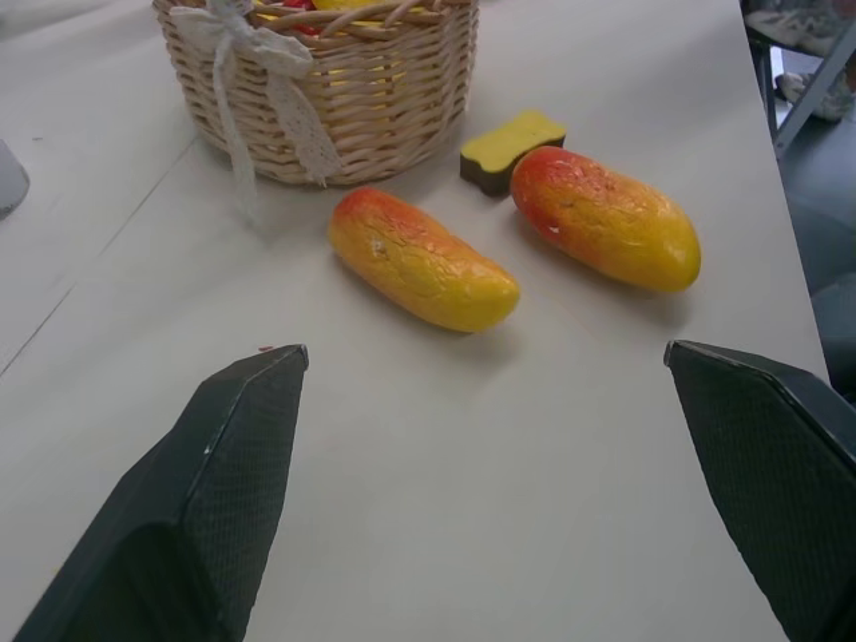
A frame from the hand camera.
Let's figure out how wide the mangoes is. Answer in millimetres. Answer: Maybe 42mm.
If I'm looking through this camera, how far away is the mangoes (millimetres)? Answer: 238mm from the camera.
